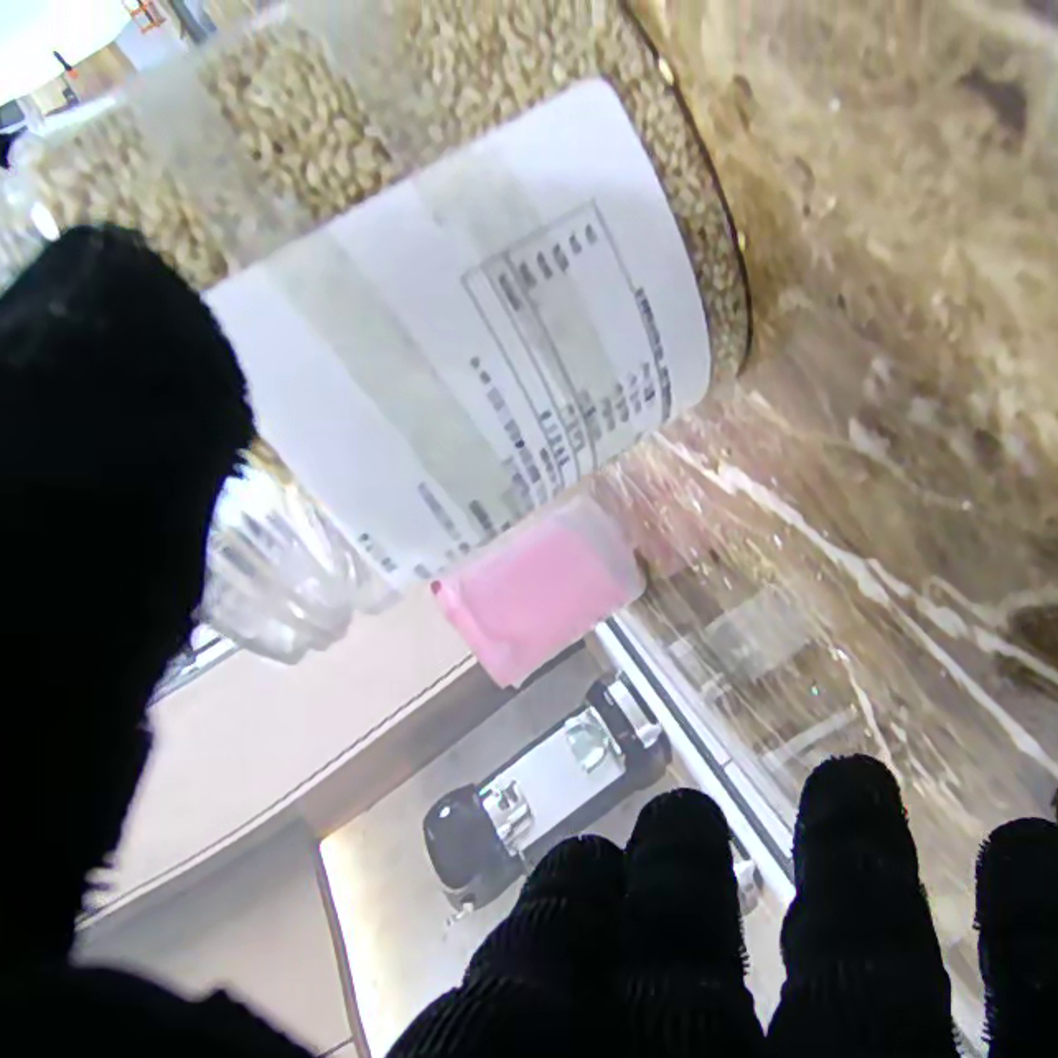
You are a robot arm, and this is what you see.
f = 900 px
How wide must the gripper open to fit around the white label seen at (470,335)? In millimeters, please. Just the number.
60

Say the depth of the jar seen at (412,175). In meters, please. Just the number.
0.109

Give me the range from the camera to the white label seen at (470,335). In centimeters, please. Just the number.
11.5

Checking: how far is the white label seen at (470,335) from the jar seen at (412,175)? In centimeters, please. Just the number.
2.0

